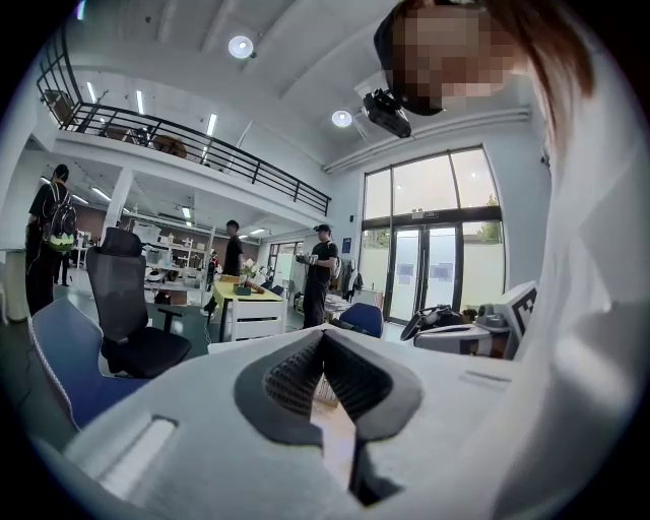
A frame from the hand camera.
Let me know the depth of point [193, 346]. 134.0 cm
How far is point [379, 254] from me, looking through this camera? 394.5 cm
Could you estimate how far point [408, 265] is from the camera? 338.2 cm
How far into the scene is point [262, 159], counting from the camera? 365.5 cm
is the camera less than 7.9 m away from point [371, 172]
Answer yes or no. yes
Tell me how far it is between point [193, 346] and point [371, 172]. 588.7 cm
